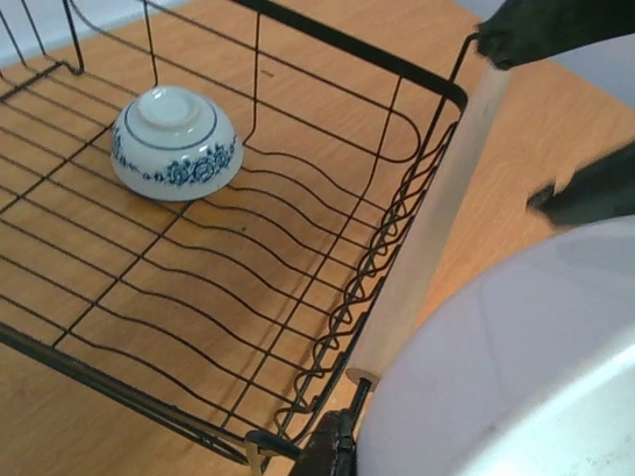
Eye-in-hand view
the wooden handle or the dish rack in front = the wooden handle
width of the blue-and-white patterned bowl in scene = 112 mm
